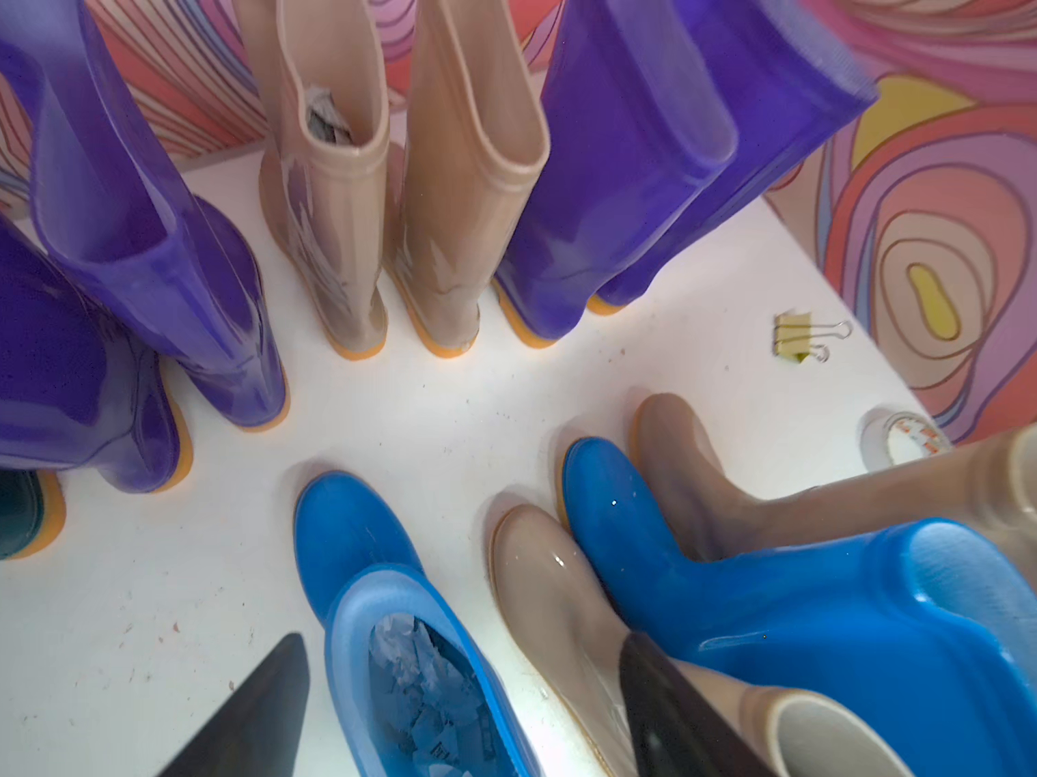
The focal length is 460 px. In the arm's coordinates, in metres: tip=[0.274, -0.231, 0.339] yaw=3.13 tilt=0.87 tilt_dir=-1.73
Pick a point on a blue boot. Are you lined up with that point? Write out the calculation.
Blue boot: at (440, 752)
Spot straight below the gripper: (403, 622)
Offset right in the picture ≈ 0.022 m
Offset up in the picture ≈ -0.061 m
Picture right, in the arm's axes = (cos(yaw), sin(yaw)) = (cos(3.13), sin(3.13)) = (-1.000, 0.012)
Picture up, in the arm's axes = (-sin(yaw), cos(yaw)) = (-0.012, -1.000)
Move = offset right × picture right + offset up × picture up = 0.022 × (-1.000, 0.012) + (-0.061) × (-0.012, -1.000) = (-0.021, 0.061) m
Target = tip + move = (0.274, -0.231) + (-0.021, 0.061) = (0.253, -0.170) m
Distance to move = √((-0.021)² + 0.061²) = 0.065 m
Lined up (within 0.02 m)? 0.065 ≥ 0.02, so no
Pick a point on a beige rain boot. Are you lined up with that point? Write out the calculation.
Beige rain boot: at (818, 746)
Spot straight below the gripper: (403, 622)
Offset right in the picture ≈ 0.146 m
Offset up in the picture ≈ -0.035 m
Picture right, in the arm's axes = (cos(yaw), sin(yaw)) = (cos(3.13), sin(3.13)) = (-1.000, 0.012)
Picture up, in the arm's axes = (-sin(yaw), cos(yaw)) = (-0.012, -1.000)
Move = offset right × picture right + offset up × picture up = 0.146 × (-1.000, 0.012) + (-0.035) × (-0.012, -1.000) = (-0.146, 0.037) m
Target = tip + move = (0.274, -0.231) + (-0.146, 0.037) = (0.128, -0.194) m
Distance to move = √((-0.146)² + 0.037²) = 0.151 m
Lined up (within 0.02 m)? 0.151 ≥ 0.02, so no
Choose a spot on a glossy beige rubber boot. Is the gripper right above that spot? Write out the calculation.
Glossy beige rubber boot: at (313, 41)
Spot straight below the gripper: (403, 622)
Offset right in the picture ≈ -0.069 m
Offset up in the picture ≈ 0.267 m
Picture right, in the arm's axes = (cos(yaw), sin(yaw)) = (cos(3.13), sin(3.13)) = (-1.000, 0.012)
Picture up, in the arm's axes = (-sin(yaw), cos(yaw)) = (-0.012, -1.000)
Move = offset right × picture right + offset up × picture up = -0.069 × (-1.000, 0.012) + 0.267 × (-0.012, -1.000) = (0.066, -0.268) m
Target = tip + move = (0.274, -0.231) + (0.066, -0.268) = (0.340, -0.499) m
Distance to move = √(0.066² + (-0.268)²) = 0.276 m
Lined up (within 0.02 m)? 0.276 ≥ 0.02, so no
